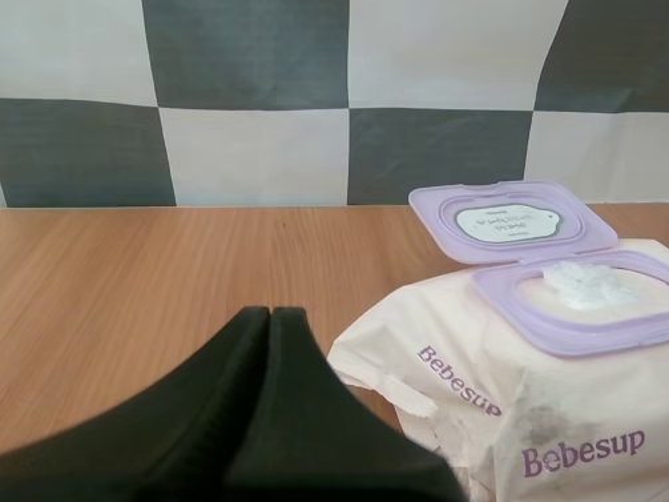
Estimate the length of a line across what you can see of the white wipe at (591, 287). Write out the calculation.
True size ~ 4.1 cm
Opposite edges: (547, 284), (634, 291)
Size in the image = sqrt((634 - 547)**2 + (291 - 284)**2) = 87 px
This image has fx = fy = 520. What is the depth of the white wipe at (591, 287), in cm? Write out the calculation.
Depth = focal length * true size / size in the image = 520 * 4.1 / 87 = 24.5 cm
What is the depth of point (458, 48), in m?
0.403
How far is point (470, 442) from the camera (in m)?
0.216
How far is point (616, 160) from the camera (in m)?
0.448
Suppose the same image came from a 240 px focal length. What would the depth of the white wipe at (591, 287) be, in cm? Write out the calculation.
Depth = focal length * true size / size in the image = 240 * 4.1 / 87 = 11.3 cm
